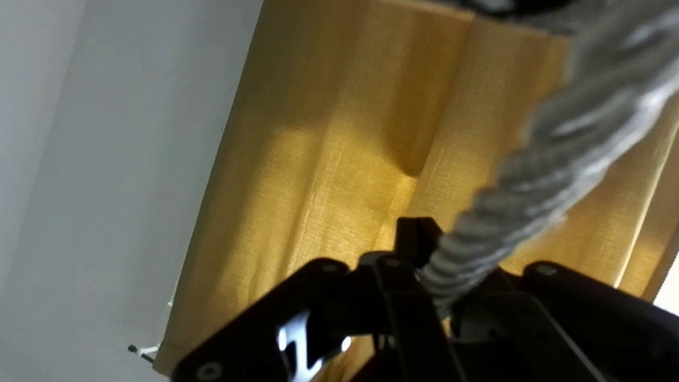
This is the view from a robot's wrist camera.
**Is the camera closer to the point at [220, 375] than to the point at [585, 289]? Write 1 for yes and 0 for no.**
1

**Which one is deeper in the image, the point at [248, 15] or the point at [466, 66]?**
the point at [248, 15]

**Check: the point at [100, 57] nearer than 72cm to camera? Write 1 for yes and 0 for no.**
0

**Need depth of the point at [633, 248] from the camera.**
70.8cm

